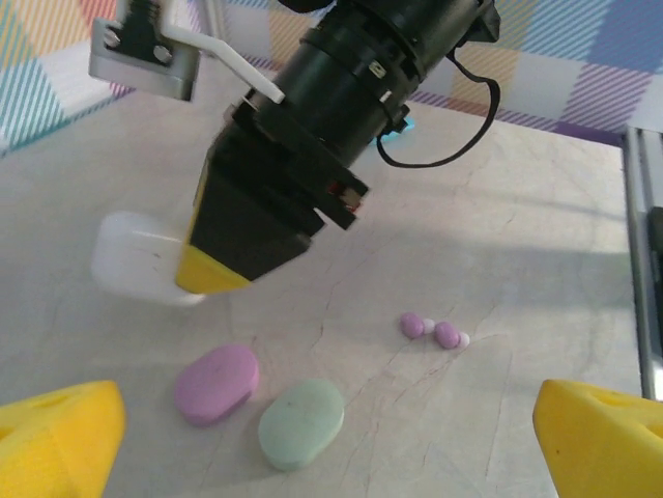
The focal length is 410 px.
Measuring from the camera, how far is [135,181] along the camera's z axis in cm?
47.3

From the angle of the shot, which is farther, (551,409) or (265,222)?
(265,222)

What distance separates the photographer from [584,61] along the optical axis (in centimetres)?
56.8

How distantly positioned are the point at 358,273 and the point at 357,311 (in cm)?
4.4

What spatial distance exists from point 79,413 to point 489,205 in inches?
17.52

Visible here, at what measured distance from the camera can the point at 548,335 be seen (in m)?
0.330

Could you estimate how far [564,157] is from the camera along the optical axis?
52.9 cm

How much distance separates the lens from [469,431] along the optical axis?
0.900 ft

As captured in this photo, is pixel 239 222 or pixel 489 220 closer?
pixel 239 222

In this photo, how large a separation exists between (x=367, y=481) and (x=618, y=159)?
1.720ft

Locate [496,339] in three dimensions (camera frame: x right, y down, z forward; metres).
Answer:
(0.138, 0.072, 0.327)

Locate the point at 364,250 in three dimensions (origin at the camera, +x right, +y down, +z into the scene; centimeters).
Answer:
(3.7, 0.0, 39.7)

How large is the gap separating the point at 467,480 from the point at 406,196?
29.2 cm

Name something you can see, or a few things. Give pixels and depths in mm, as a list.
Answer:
- pale green case (301,421): 251 mm
- purple case (215,383): 269 mm

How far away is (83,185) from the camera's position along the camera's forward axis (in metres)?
0.464

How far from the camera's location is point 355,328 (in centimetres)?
33.3

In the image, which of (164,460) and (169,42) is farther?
(164,460)

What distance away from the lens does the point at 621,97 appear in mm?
575
